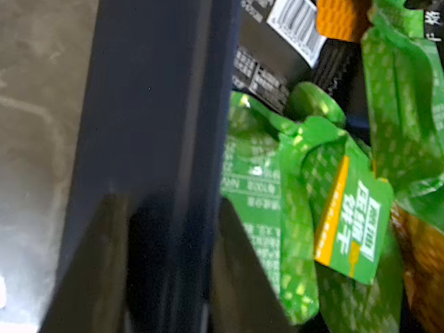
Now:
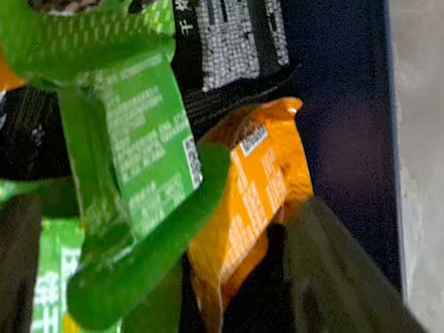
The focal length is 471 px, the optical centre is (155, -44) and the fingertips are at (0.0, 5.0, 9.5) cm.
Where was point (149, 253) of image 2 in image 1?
[441, 199]
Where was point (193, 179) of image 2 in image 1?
out of view
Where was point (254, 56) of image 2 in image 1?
out of view
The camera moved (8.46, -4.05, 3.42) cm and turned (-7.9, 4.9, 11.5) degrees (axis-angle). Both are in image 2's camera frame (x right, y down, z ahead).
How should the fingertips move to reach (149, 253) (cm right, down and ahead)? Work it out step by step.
In image 1: (441, 199)
Lens distortion: small
Corrected for the turn = (441, 199) rotated by (7.9, -4.9, -11.5) degrees = (408, 62)
Parallax in x = 408 - 149 = 259 px
Pixels from centre = 408 - 155 = 253 px
Depth = (focal length * move right - pixels from centre * move ahead) / parallax = (471 * 8.46 - 253 * 3.42) / 259 = (3984.66 - 865.26) / 259 = 3119.4 / 259 = 12.0 cm
Right of the camera ~ -0.2 cm
Down from the camera ~ 7.1 cm
Offset = (right, down, depth) - fingertips = (-0.2, 7.1, 12.0) - (0.0, 5.0, 9.5) = (-0.2, 2.1, 2.5) cm
Would closing now pinch that exact spot? no
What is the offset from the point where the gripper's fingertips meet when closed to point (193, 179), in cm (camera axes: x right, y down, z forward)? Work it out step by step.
In image 1: out of view, so can't triangulate
Estimated depth ~ 14.0 cm
Right of the camera ~ 1.1 cm
Down from the camera ~ 6.2 cm
Offset = (right, down, depth) - fingertips = (1.1, 6.2, 14.0) - (0.0, 5.0, 9.5) = (1.1, 1.2, 4.5) cm
Would closing now pinch that exact spot? no
